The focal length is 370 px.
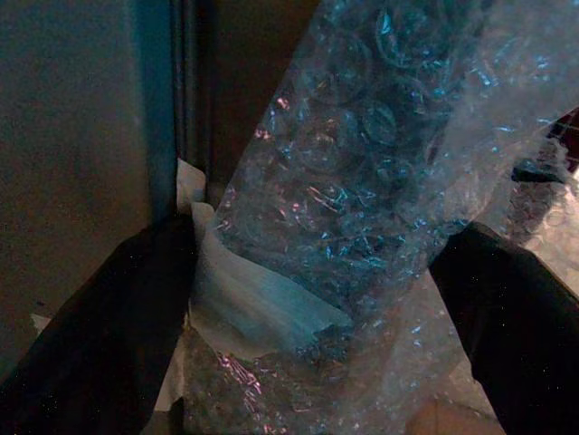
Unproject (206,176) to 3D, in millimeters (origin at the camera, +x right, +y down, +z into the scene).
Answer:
(-22, -11, 93)

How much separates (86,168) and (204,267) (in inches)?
1.37

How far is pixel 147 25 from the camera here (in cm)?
6.7

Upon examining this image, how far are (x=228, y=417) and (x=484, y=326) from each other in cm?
8.3

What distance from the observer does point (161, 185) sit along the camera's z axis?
93 millimetres

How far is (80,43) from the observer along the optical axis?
0.251ft

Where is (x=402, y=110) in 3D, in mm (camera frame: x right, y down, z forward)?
(21, -21, 70)

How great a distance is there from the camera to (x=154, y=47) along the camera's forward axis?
0.230 feet

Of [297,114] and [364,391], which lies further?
[364,391]

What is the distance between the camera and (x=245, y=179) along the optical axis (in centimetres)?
8.1

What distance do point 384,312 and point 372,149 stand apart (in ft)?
0.14

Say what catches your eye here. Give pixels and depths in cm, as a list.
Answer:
- wrap (361, 182): 7.6 cm

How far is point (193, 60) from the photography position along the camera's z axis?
7.4cm

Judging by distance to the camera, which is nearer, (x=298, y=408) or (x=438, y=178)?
(x=438, y=178)

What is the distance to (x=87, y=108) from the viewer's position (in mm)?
79

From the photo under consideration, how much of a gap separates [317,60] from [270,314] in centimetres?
5.4

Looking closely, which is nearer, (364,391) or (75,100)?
(75,100)

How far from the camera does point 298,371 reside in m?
0.10
